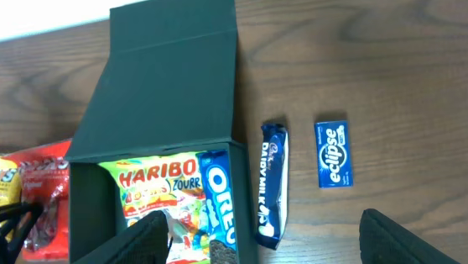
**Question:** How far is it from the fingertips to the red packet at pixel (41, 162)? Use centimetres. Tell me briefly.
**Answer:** 40.7 cm.

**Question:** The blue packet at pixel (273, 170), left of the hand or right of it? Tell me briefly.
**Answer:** Looks like right.

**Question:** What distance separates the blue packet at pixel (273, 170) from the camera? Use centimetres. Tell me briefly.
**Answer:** Roughly 32.8 cm from the viewpoint.

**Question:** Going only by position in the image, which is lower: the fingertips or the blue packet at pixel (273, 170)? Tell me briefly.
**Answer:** In the image, the fingertips appear lower than the blue packet at pixel (273, 170).

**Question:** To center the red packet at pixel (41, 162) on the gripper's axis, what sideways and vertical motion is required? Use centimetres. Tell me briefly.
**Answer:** Go 30.1 cm to the left and 12.1 cm down.

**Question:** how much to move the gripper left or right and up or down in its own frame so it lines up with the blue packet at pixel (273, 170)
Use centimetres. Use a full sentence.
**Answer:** The gripper should go 1.4 cm to the right and 10.7 cm down.

